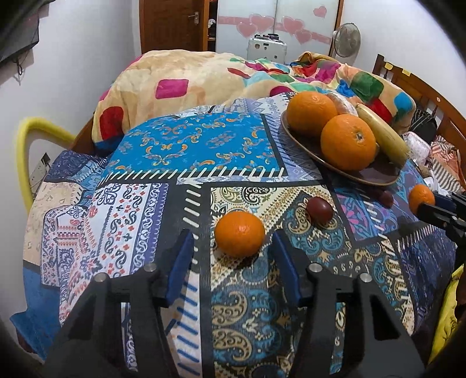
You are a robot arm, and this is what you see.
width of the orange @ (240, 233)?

32mm

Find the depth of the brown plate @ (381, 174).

175mm

